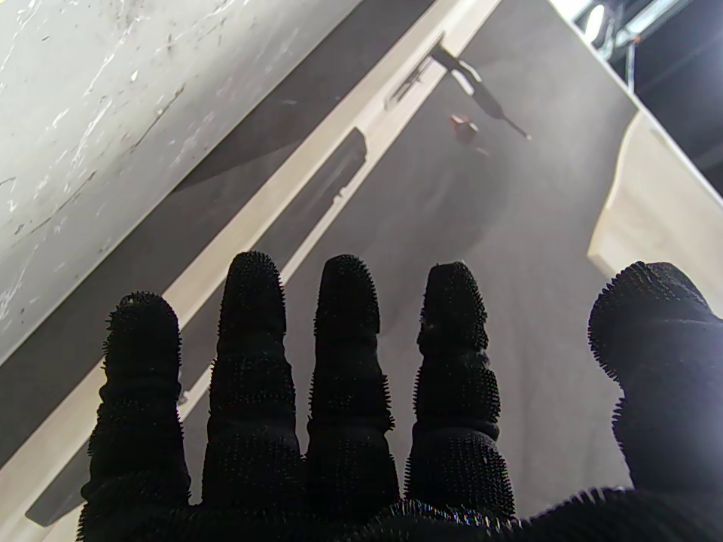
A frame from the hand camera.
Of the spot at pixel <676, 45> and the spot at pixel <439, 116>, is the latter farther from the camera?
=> Nope
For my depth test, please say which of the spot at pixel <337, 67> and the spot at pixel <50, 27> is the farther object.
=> The spot at pixel <337, 67>
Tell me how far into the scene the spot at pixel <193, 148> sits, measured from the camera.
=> 45.4 centimetres
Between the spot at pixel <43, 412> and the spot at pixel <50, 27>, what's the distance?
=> 32.9 centimetres
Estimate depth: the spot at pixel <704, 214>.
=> 108.5 centimetres
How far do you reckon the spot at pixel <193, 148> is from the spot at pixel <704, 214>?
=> 124.2 centimetres
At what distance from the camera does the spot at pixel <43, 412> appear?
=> 35.7 centimetres
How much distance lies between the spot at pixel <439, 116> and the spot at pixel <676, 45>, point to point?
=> 409.4 centimetres
